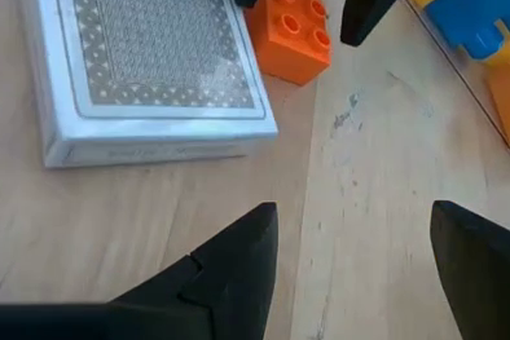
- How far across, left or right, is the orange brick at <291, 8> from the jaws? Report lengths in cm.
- left 1.9 cm
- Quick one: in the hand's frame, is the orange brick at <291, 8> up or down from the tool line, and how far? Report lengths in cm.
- up 4.8 cm
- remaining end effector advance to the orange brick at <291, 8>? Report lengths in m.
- 0.085 m
